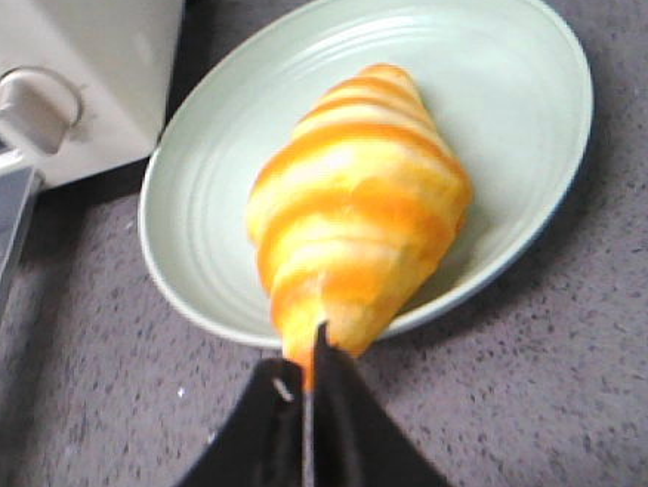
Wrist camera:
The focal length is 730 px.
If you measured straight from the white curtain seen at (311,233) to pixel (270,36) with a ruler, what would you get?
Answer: I don't see a white curtain.
I need the actual distance from pixel (156,475) to pixel (378,126), not the on-screen one.
Answer: ~155 millimeters
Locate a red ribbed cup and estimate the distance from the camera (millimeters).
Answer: I can't answer that: there isn't a red ribbed cup in the photo.
